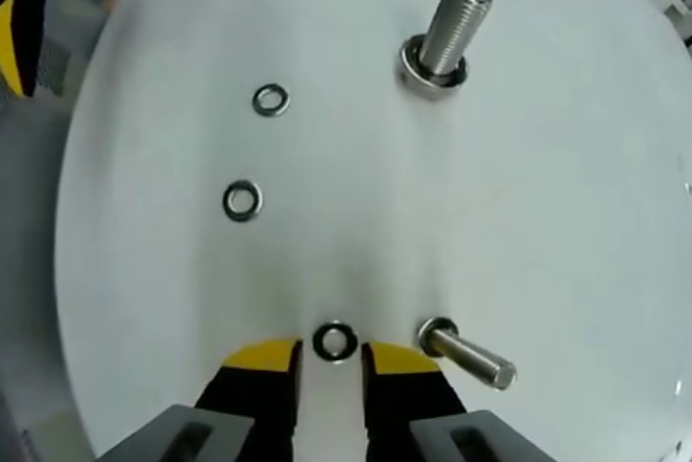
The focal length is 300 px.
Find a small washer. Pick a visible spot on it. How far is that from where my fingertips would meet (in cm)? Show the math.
Where the fingertips would meet: pixel (328, 349), depth ≈ 12.5 cm
Small washer: pixel (336, 341), depth ≈ 12.3 cm
Forward = object depth - fingertip depth = 12.3 - 12.5 = -0.2 cm
Right of the fingertips ≈ 0.4 cm
Down from the fingertips ≈ -0.5 cm
Distance = √(forward² + right² + down²) = √((-0.2)² + 0.4² + (-0.5)²) = 0.7 cm
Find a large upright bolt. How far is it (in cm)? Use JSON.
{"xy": [444, 36], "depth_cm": 10.3}
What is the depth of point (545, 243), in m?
0.127
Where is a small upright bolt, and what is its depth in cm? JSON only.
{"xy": [468, 355], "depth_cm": 8.4}
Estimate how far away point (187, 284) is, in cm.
12.9
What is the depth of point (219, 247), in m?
0.132
